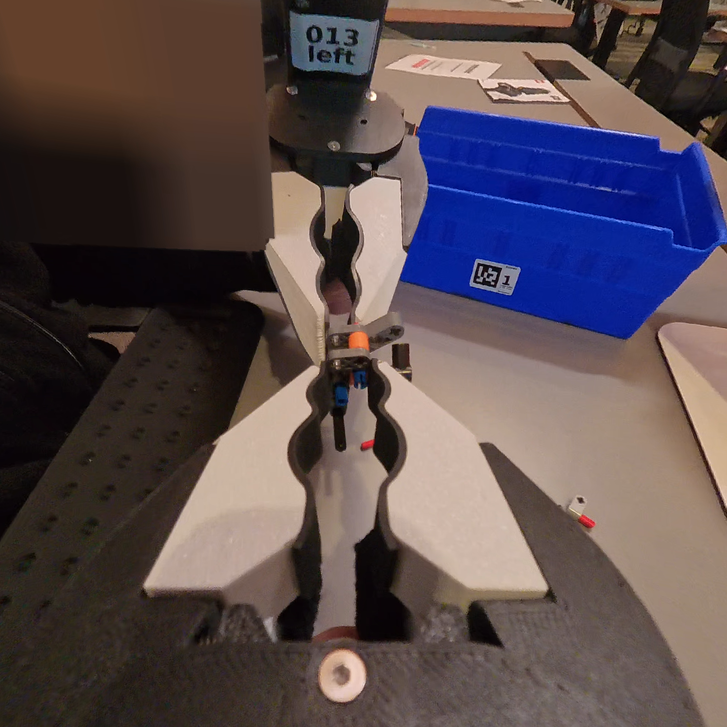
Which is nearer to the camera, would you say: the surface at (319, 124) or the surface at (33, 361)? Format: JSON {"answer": "surface at (319, 124)"}
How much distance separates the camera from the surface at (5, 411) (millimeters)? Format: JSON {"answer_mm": 218}
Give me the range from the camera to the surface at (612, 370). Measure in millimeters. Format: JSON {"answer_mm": 345}
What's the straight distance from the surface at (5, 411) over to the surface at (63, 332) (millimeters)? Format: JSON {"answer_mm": 68}
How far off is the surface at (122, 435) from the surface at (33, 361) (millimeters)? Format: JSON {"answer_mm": 67}
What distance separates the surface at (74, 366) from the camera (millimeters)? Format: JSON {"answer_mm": 269}
